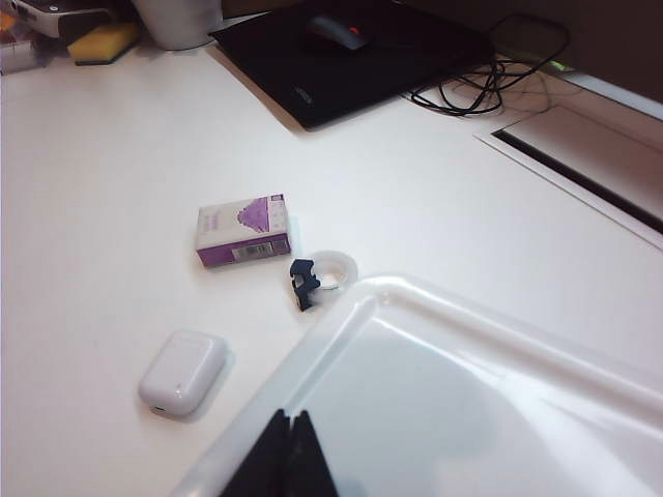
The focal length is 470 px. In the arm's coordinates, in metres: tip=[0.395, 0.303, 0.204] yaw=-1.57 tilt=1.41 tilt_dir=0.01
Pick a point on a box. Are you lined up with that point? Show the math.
Box: at (247, 230)
Going straight down, the gripper lands: below the image
Gap right in the image: about -0.078 m
Gap up in the image: about 0.243 m
Image right, in the arm's axes = (cos(yaw), sin(yaw)) = (cos(-1.57), sin(-1.57)) = (0.001, -1.000)
Image up, in the arm's axes = (-sin(yaw), cos(yaw)) = (1.000, 0.001)
Move = gap right * image right + gap up * image up = -0.078 * (0.001, -1.000) + 0.243 * (1.000, 0.001) = (0.243, 0.078) m
Goal = tip + move = (0.395, 0.303) + (0.243, 0.078) = (0.638, 0.381) m
Length of the move = sqrt(0.243^2 + 0.078^2) = 0.255 m
Lined up (within 0.02 m)? 0.255 >= 0.02, so no
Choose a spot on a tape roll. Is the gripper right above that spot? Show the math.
Tape roll: at (335, 268)
Going straight down, the gripper lands: below the image
Gap right in the image: about -0.008 m
Gap up in the image: about 0.213 m
Image right, in the arm's axes = (cos(yaw), sin(yaw)) = (cos(-1.57), sin(-1.57)) = (0.001, -1.000)
Image up, in the arm's axes = (-sin(yaw), cos(yaw)) = (1.000, 0.001)
Move = gap right * image right + gap up * image up = -0.008 * (0.001, -1.000) + 0.213 * (1.000, 0.001) = (0.213, 0.008) m
Goal = tip + move = (0.395, 0.303) + (0.213, 0.008) = (0.608, 0.311) m
Length of the move = sqrt(0.213^2 + 0.008^2) = 0.213 m
Lined up (within 0.02 m)? 0.213 >= 0.02, so no
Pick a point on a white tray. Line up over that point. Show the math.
White tray: at (433, 396)
Going straight down, the gripper lands: below the image
Gap right in the image: about 0.053 m
Gap up in the image: about 0.110 m
Image right, in the arm's axes = (cos(yaw), sin(yaw)) = (cos(-1.57), sin(-1.57)) = (0.001, -1.000)
Image up, in the arm's axes = (-sin(yaw), cos(yaw)) = (1.000, 0.001)
Move = gap right * image right + gap up * image up = 0.053 * (0.001, -1.000) + 0.110 * (1.000, 0.001) = (0.110, -0.053) m
Goal = tip + move = (0.395, 0.303) + (0.110, -0.053) = (0.505, 0.250) m
Length of the move = sqrt(0.110^2 + (-0.053)^2) = 0.122 m
Already lined up (within 0.02 m)? 0.122 >= 0.02, so no
